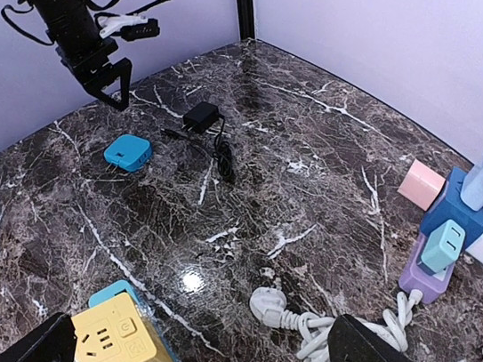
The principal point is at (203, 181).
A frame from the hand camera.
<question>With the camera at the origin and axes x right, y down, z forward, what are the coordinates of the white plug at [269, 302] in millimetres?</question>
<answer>(60, 109, 255)</answer>
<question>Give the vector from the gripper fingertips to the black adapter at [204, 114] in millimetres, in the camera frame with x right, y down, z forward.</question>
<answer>(3, -156, 372)</answer>
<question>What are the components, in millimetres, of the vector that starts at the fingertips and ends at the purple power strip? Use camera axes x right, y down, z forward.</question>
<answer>(229, 52, 136)</answer>
